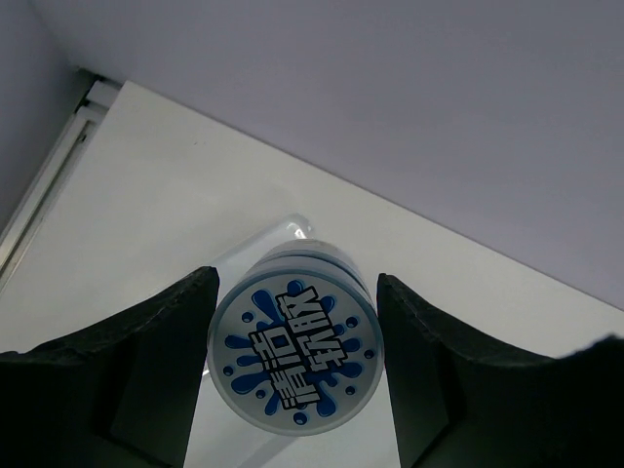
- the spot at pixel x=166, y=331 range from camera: 0.098 m
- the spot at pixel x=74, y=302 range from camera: 0.316 m
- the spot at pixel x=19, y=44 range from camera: 0.290 m
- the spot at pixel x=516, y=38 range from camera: 0.175 m
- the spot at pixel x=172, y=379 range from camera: 0.103 m
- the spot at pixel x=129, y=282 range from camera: 0.328 m
